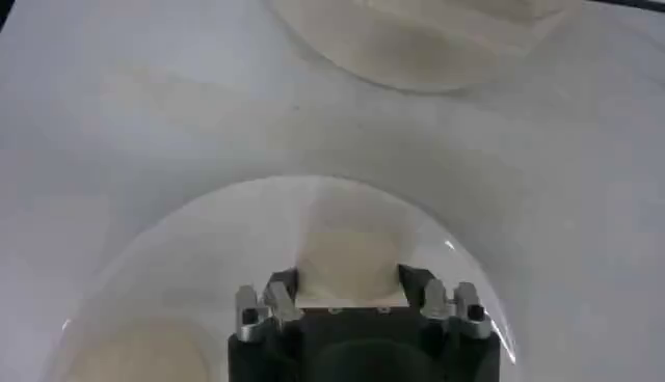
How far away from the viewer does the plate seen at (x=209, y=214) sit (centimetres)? approx. 22.1 cm
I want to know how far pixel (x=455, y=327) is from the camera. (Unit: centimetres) approx. 13.0 cm
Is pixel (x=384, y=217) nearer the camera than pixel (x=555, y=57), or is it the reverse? pixel (x=384, y=217)
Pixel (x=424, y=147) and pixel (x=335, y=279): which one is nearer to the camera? pixel (x=335, y=279)
